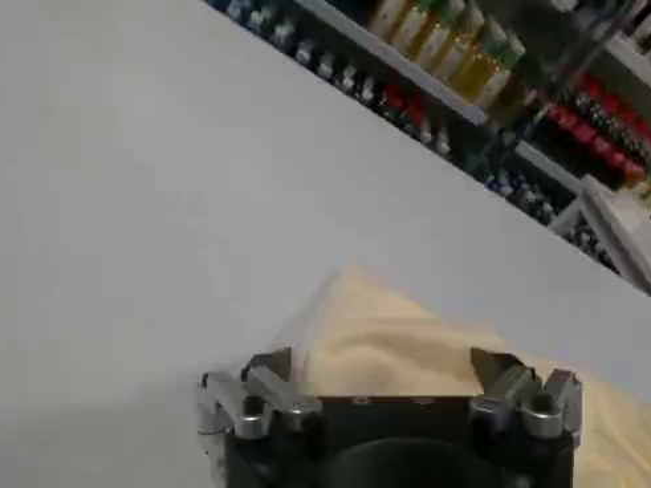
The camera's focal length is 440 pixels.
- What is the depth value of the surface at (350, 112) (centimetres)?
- 52.8 centimetres.
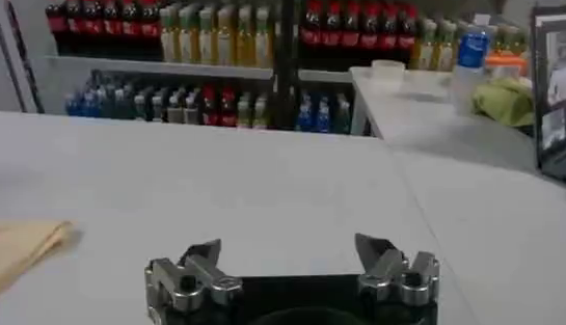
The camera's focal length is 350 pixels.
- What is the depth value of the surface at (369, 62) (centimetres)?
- 135.2 centimetres.
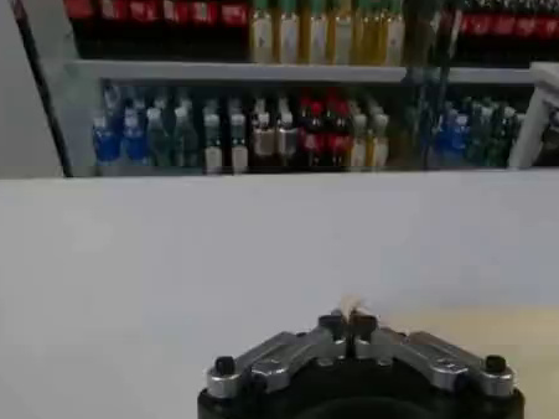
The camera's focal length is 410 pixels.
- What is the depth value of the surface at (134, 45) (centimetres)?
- 108.3 centimetres.
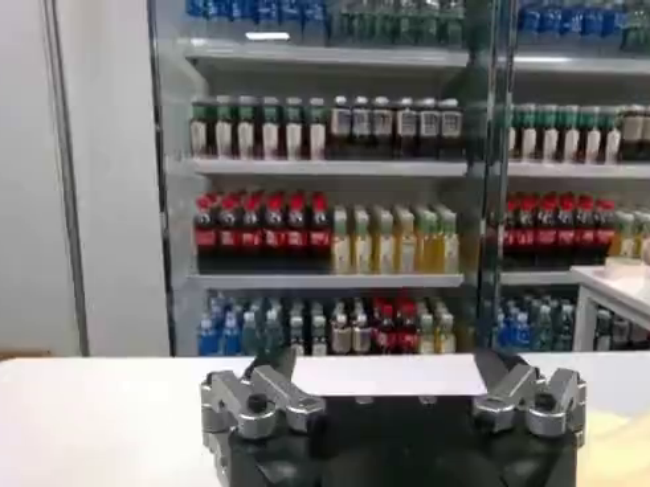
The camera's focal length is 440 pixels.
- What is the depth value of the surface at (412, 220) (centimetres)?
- 141.0 centimetres.
